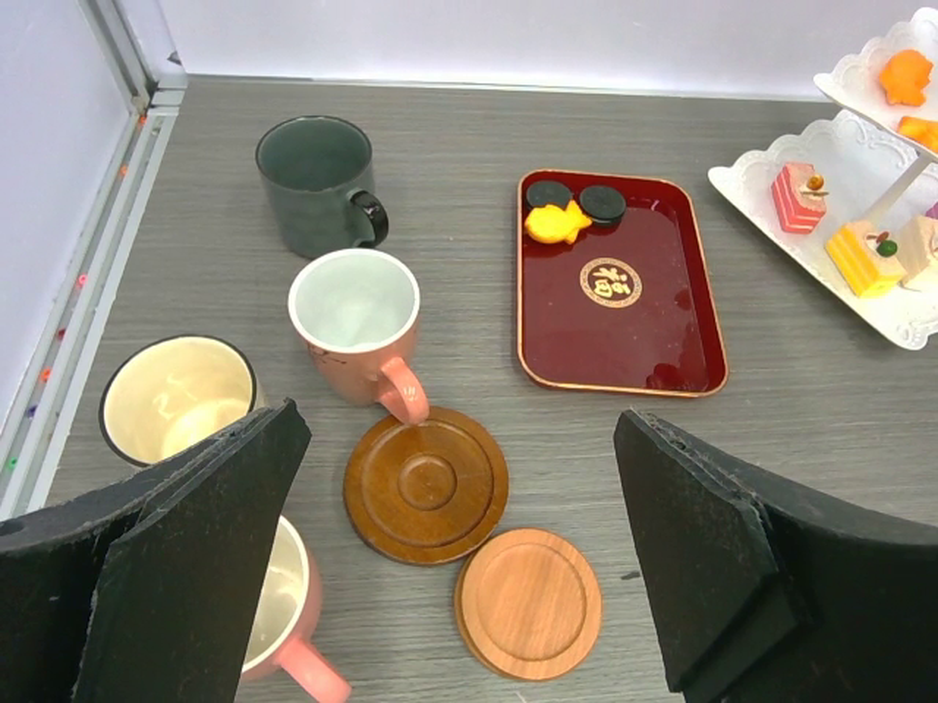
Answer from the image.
How wide is the pink mug near (353, 303) from the gripper's point of view? I need it in centimeters.
=> ~6.6 centimetres
How wide is the dark red tray from the gripper's point of view? I need it in centimeters.
=> ~16.6 centimetres
How much does the pink mug near (353, 303) measure along its longest side? I need it in centimeters.
=> ~10.9 centimetres
Tell me the distance between the cream mug near (183, 387) and the dark red tray near (650, 337). I need it in centimeters.
=> ~35.6 centimetres
How distant is the dark green mug near (314, 160) from the pink mug near (353, 303)? I need it in centimeters.
=> ~16.2 centimetres
